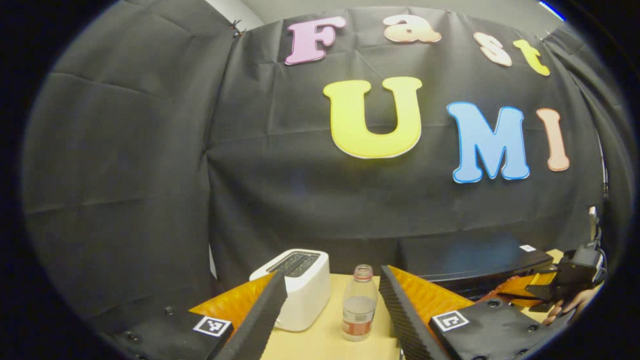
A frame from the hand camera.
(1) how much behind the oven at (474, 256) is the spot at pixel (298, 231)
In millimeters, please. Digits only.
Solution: 379
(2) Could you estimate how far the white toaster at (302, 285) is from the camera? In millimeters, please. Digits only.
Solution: 355
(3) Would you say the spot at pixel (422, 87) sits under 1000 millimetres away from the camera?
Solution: Yes.
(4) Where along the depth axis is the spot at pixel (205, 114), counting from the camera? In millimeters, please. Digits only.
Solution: 727
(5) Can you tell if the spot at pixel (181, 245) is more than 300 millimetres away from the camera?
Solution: Yes.
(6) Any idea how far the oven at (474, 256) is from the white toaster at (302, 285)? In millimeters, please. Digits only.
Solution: 372
